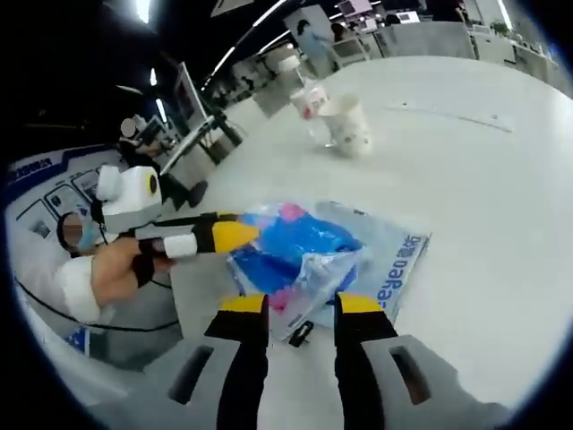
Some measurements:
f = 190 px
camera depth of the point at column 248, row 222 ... 20 cm
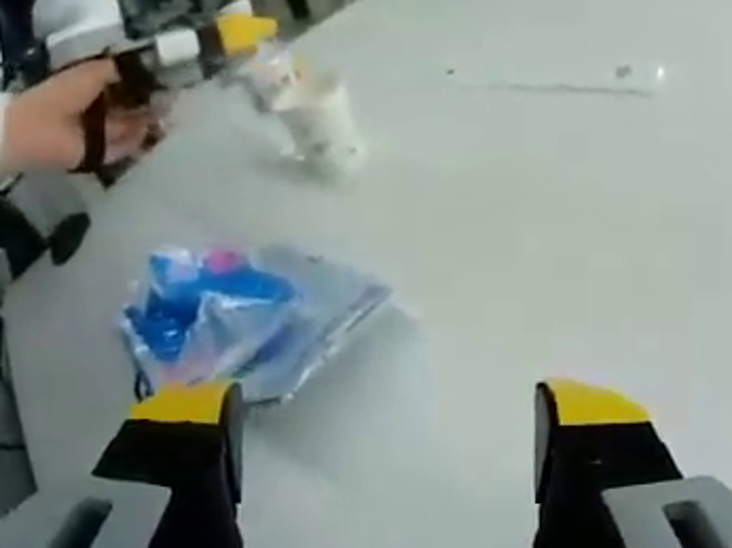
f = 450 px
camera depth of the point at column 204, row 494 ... 7 cm
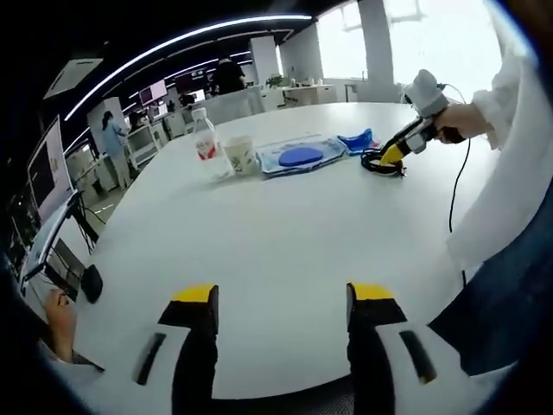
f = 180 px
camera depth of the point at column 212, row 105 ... 109 cm
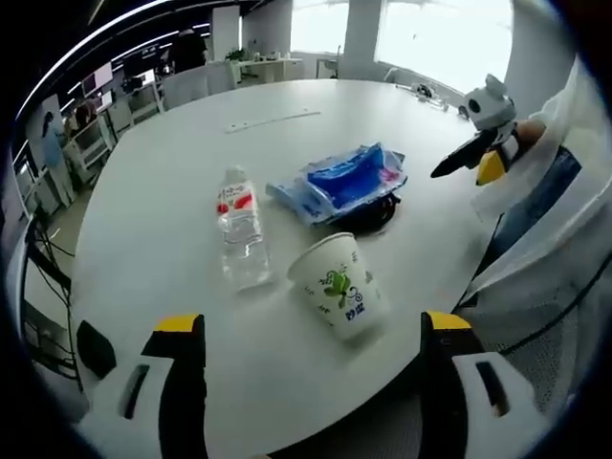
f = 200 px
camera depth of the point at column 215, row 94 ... 90 cm
